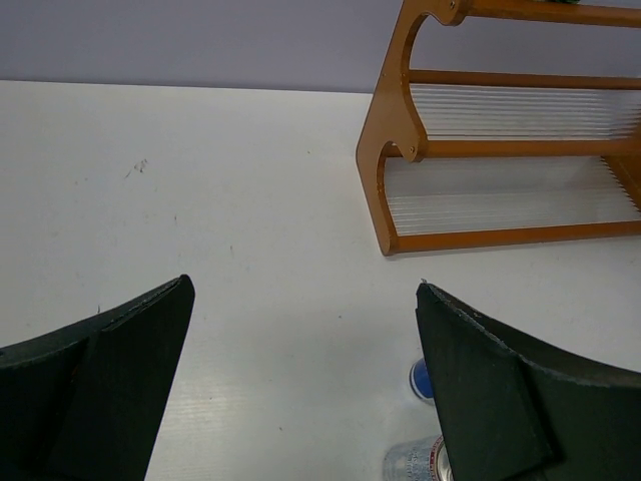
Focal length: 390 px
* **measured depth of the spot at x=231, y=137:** 602 millimetres
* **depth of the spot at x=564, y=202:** 636 millimetres
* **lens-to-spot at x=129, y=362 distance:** 101 millimetres
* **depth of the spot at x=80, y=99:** 597 millimetres
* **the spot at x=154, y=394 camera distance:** 117 millimetres
